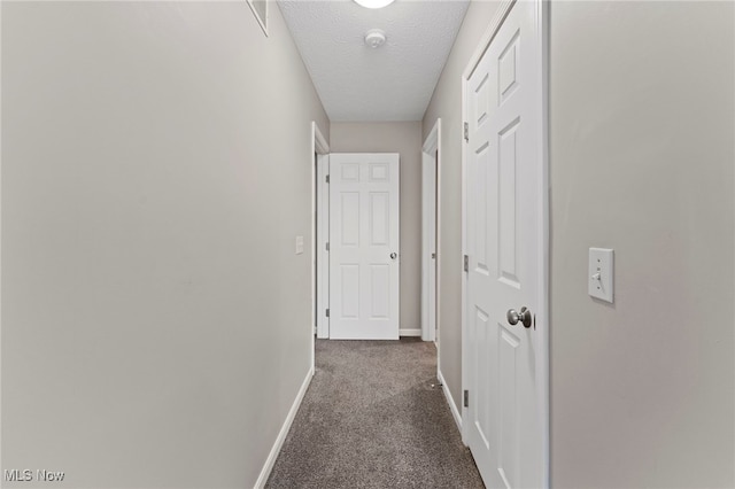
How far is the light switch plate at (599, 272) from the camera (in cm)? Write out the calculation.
Endpoints: (601, 247), (601, 300)
Real size ≈ 12.2 cm
Size in pixels = 300 - 247 = 53 px
Focal length ≈ 340 px
Distance = focal length × real size / size in pixels = 340 × 12.2 / 53 = 78.3 cm
